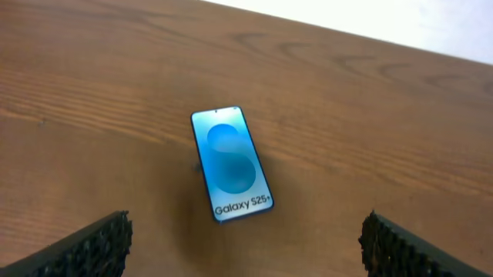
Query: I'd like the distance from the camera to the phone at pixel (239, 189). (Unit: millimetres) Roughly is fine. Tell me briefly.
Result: It's about 304 millimeters away.
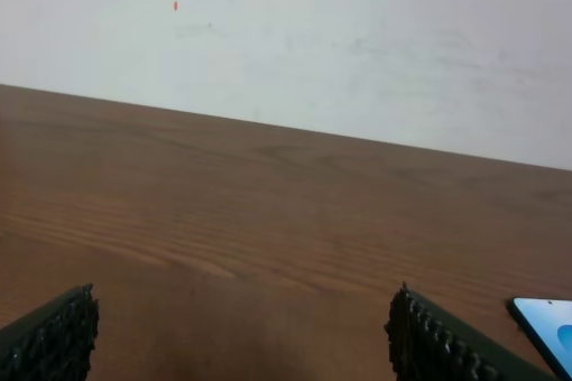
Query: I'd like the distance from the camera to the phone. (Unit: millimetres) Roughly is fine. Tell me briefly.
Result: It's about 302 millimeters away.
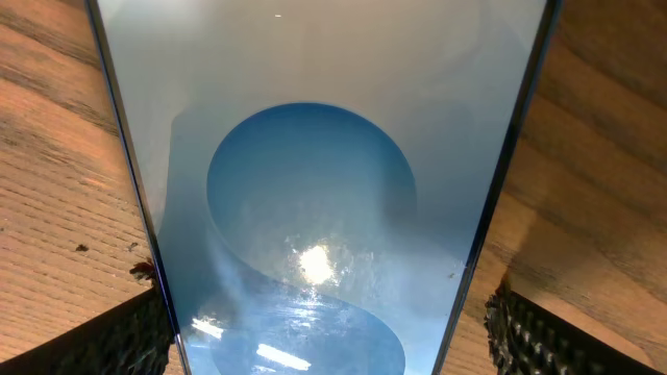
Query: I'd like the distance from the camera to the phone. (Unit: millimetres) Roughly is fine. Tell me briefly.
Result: It's about 66 millimeters away.
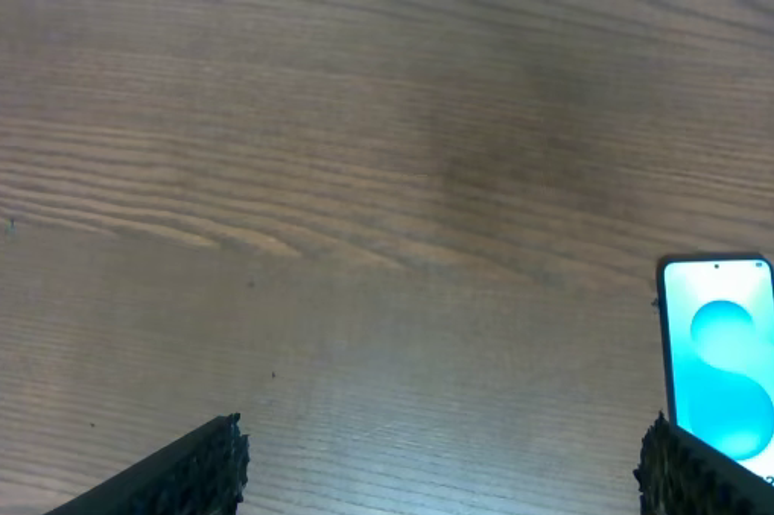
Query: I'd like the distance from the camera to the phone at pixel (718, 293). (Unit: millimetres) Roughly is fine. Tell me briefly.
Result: It's about 326 millimeters away.
